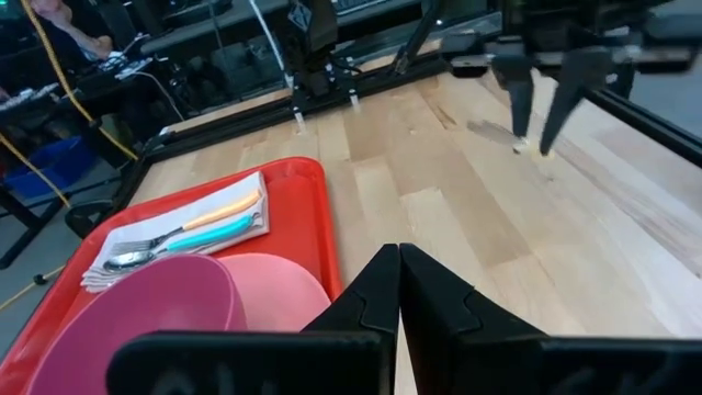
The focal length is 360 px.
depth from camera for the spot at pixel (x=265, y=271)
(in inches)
It's 13.7 in away.
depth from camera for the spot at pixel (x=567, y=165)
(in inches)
It's 15.3 in away.
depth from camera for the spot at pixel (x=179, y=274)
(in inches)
It's 12.0 in away.
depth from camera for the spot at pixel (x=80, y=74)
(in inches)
It's 68.6 in away.
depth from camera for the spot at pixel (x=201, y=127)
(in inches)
It's 28.4 in away.
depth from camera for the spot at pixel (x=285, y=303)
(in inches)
It's 12.6 in away.
